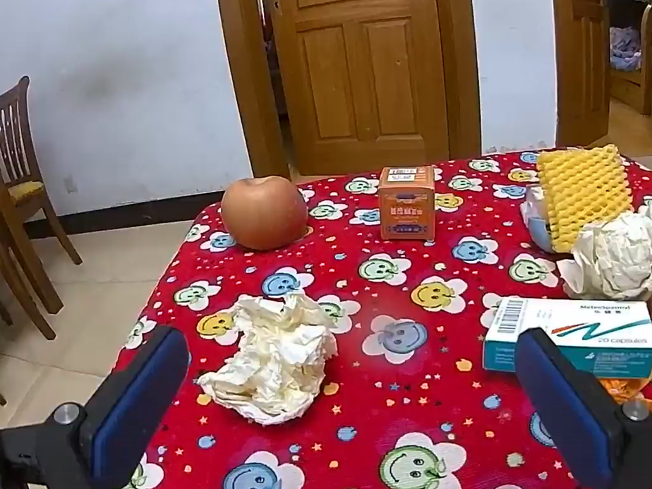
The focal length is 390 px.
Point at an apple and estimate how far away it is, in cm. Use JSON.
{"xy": [265, 212], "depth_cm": 32.1}
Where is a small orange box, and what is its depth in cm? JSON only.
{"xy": [409, 204], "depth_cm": 30.5}
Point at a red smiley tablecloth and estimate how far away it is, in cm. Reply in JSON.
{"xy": [372, 481], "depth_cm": 14.2}
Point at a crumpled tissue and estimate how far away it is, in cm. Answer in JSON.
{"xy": [270, 362], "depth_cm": 17.9}
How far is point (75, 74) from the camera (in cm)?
142.8
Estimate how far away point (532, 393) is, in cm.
9.3
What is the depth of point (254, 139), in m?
1.60
